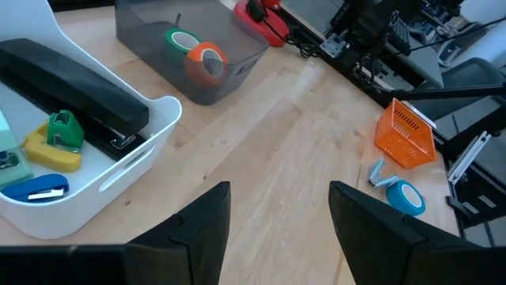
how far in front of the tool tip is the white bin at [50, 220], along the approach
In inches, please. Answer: About 1.4 in
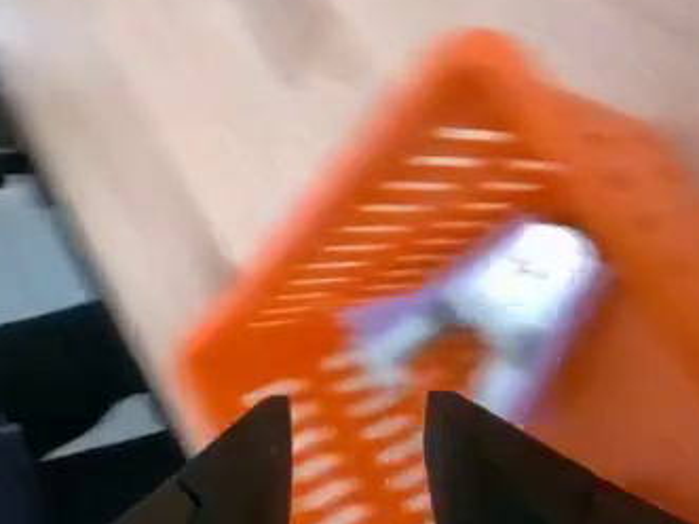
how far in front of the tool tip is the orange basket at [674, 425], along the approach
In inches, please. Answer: About 0.9 in
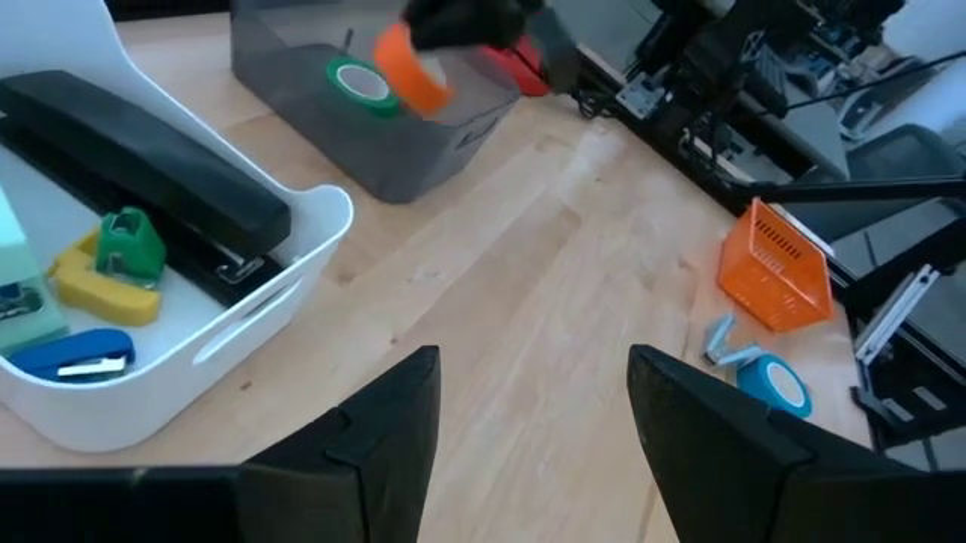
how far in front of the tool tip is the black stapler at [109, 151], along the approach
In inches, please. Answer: About 5.1 in
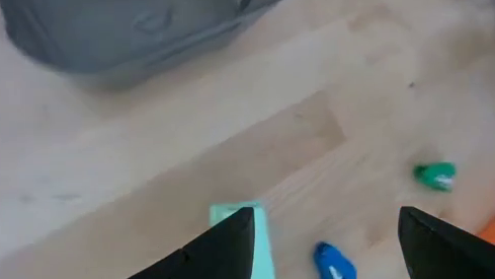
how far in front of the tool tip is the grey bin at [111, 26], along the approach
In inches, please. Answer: About 4.9 in
